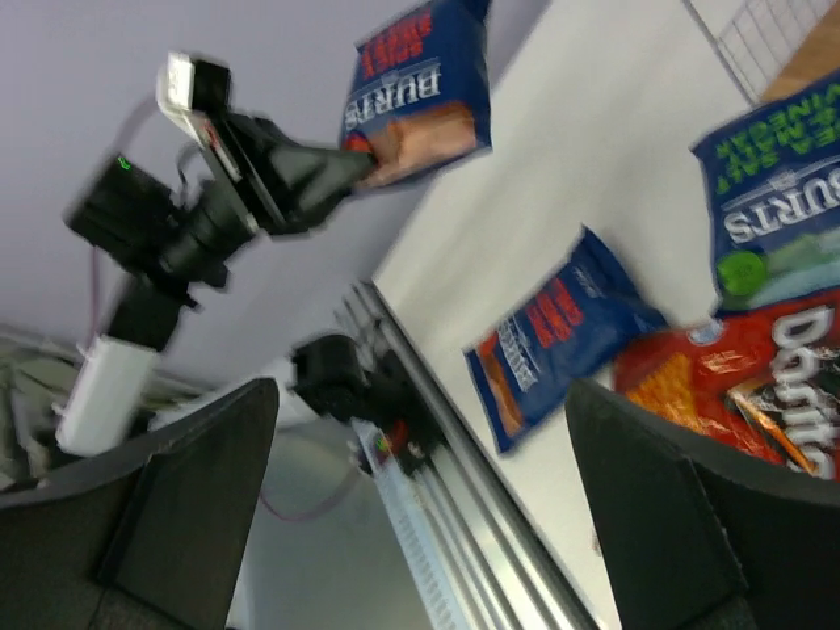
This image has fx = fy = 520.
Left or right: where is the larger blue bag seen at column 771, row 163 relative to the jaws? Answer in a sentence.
Compared with the jaws, the larger blue bag seen at column 771, row 163 is off to the right.

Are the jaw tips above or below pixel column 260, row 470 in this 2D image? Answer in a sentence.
The jaw tips appear above pixel column 260, row 470 in the 2D image.

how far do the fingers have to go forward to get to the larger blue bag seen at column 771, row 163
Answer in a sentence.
In the pointing direction, the distance still to close between the jaws and the larger blue bag seen at column 771, row 163 is 0.215 m.

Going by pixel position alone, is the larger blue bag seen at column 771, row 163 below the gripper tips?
No.

